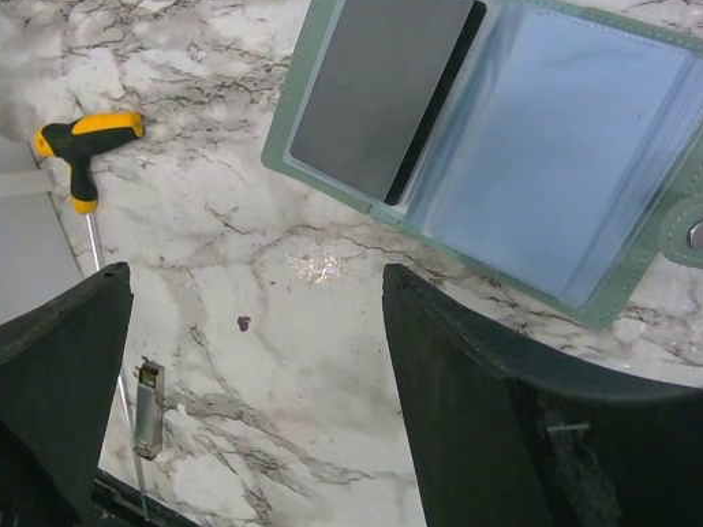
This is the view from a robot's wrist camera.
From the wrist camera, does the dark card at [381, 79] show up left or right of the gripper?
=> Right
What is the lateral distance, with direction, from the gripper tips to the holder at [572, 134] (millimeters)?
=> Right by 116 mm
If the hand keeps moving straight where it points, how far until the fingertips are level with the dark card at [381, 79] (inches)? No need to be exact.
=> 4 in
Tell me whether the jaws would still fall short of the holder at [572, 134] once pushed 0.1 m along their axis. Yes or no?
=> No
